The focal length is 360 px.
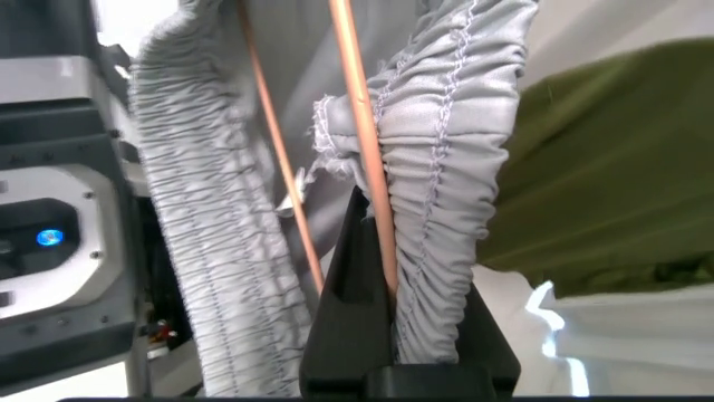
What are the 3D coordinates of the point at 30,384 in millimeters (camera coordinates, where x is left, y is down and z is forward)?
(269, 153, 293)

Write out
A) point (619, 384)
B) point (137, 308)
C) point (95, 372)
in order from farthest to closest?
point (619, 384) > point (137, 308) > point (95, 372)

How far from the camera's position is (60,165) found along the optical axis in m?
0.360

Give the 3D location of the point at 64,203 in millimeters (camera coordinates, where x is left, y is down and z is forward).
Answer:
(284, 3, 345)

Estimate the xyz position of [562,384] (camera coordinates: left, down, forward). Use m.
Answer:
(-0.747, 0.662, 1.272)

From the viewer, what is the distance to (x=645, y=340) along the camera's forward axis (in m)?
1.053

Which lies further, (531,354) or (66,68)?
(531,354)

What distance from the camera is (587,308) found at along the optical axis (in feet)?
3.924

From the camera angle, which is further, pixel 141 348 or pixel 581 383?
pixel 581 383

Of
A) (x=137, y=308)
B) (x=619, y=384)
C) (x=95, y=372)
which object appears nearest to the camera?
(x=95, y=372)

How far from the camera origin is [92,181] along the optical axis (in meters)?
0.359

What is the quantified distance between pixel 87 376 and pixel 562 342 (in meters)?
1.433

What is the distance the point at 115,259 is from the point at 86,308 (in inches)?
2.00

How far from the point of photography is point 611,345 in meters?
1.149

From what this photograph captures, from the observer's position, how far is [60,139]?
369 mm

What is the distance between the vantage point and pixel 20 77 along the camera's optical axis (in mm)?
351

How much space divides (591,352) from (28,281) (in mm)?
1496

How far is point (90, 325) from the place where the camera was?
33.4cm

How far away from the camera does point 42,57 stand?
365 millimetres

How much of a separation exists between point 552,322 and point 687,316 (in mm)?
424

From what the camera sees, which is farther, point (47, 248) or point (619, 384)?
point (619, 384)

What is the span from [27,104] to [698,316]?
1.413 meters

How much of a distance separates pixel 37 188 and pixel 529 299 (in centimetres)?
139.4
